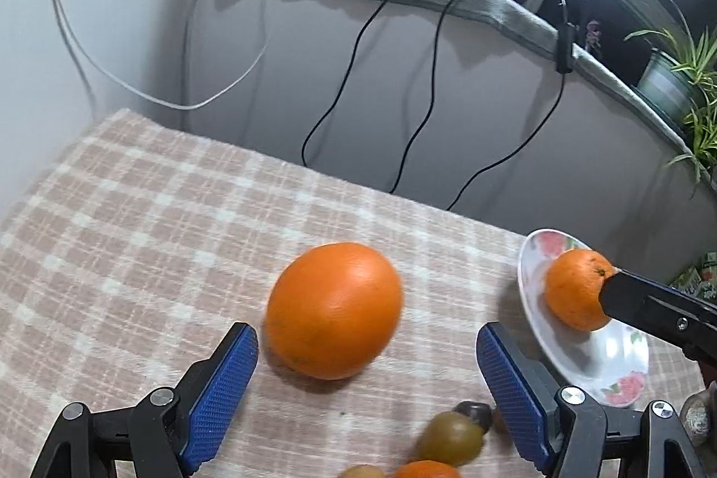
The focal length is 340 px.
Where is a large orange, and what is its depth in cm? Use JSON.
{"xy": [335, 304], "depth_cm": 14.3}
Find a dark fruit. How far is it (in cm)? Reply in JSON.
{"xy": [480, 412], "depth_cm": 16.8}
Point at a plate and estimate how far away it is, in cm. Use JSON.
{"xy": [607, 362], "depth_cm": 23.8}
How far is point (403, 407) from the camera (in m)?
0.175
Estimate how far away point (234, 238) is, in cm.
21.0
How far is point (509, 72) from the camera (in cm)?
37.2
